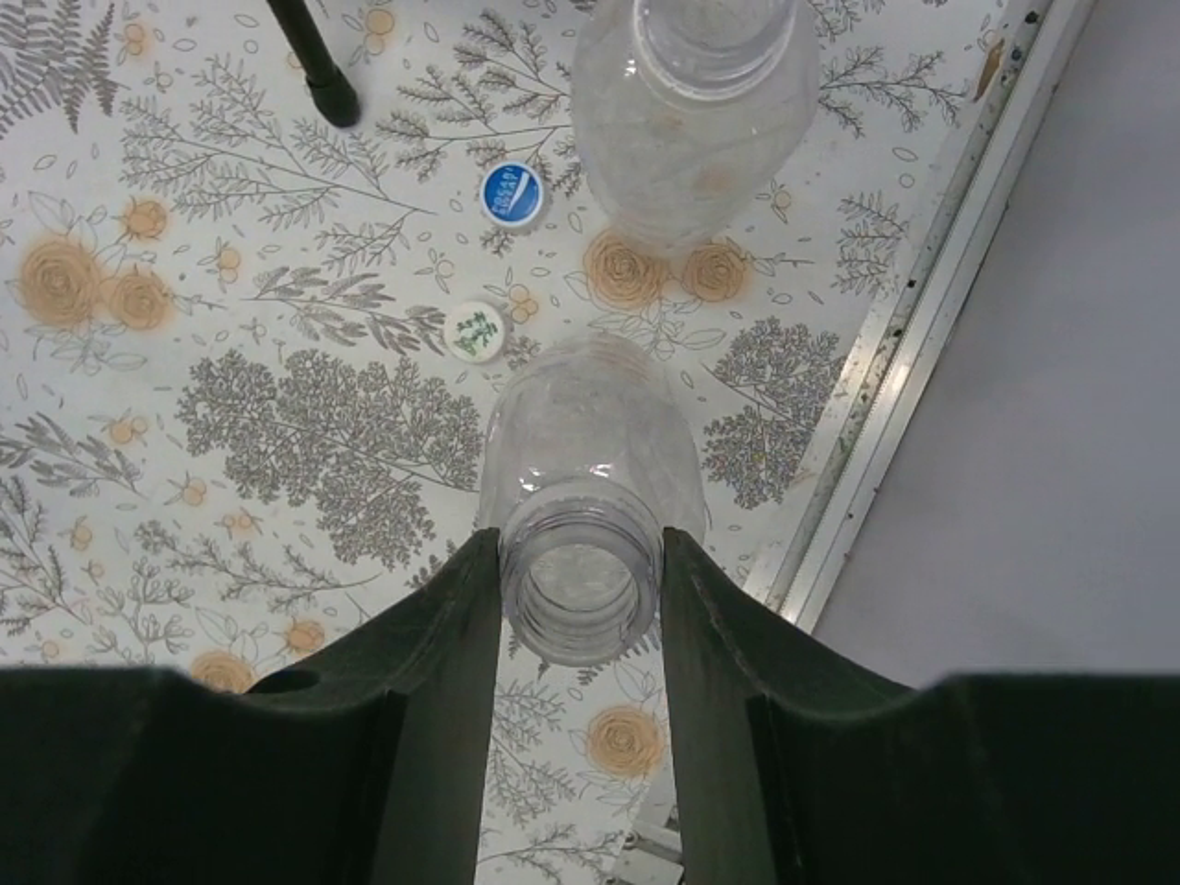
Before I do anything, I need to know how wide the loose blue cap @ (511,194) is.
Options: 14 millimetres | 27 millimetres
27 millimetres
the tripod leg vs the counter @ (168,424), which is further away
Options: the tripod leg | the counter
the counter
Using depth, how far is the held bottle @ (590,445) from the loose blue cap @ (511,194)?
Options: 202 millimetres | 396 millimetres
202 millimetres
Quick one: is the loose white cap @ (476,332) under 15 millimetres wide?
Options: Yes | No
No
